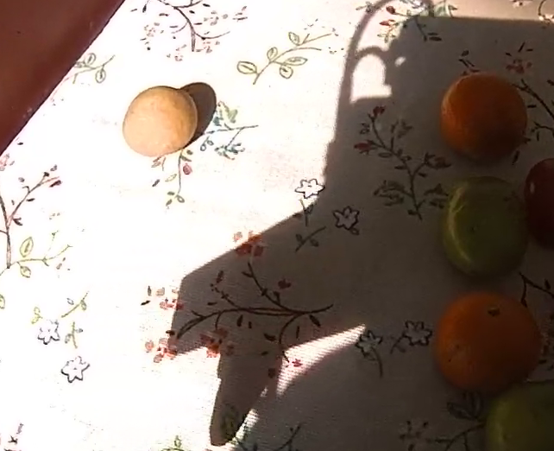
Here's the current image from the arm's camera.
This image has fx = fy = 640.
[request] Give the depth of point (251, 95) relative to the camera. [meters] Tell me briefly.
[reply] About 0.260 m from the camera.
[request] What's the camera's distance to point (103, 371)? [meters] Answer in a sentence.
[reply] The camera is 0.203 m from point (103, 371).
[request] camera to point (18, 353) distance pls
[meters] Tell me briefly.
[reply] Around 0.211 m.
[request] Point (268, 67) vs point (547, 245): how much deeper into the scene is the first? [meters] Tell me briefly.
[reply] 0.064 m farther.
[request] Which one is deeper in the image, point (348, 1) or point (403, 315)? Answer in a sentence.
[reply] I think point (348, 1).
